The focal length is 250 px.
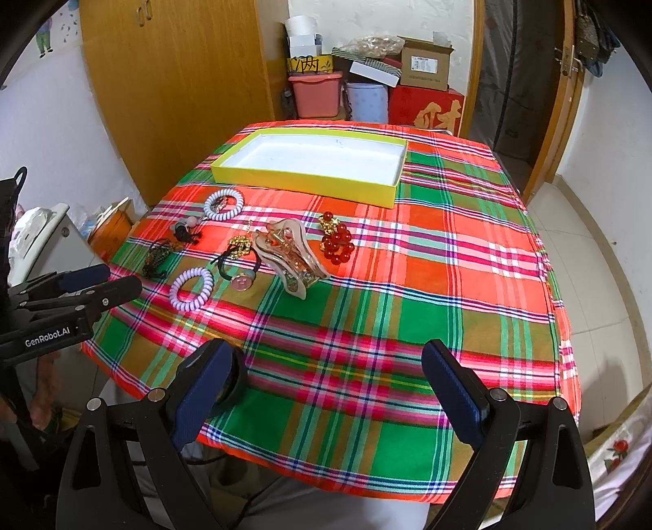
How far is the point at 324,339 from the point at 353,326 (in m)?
0.03

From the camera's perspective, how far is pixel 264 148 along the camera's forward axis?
0.42m

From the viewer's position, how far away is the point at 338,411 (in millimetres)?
160

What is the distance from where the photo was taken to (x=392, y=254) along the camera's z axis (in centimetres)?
24.6

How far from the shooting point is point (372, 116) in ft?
3.19

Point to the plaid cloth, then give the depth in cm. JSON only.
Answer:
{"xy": [428, 285], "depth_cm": 22.1}

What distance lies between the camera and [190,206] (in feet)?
1.08

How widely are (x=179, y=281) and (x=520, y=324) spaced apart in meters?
0.35

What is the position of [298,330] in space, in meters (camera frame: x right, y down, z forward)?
(-0.021, 0.047, 0.204)

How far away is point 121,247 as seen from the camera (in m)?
0.29

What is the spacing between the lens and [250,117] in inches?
29.41

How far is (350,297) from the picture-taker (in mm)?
220

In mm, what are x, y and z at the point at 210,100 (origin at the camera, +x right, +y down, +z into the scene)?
(-412, -623, 672)

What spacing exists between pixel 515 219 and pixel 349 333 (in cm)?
28.5

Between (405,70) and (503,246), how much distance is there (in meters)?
1.08

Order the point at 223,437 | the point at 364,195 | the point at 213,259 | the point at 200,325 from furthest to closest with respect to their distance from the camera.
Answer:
the point at 364,195
the point at 213,259
the point at 200,325
the point at 223,437

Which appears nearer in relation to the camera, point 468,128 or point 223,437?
point 223,437

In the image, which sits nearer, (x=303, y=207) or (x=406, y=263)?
(x=406, y=263)
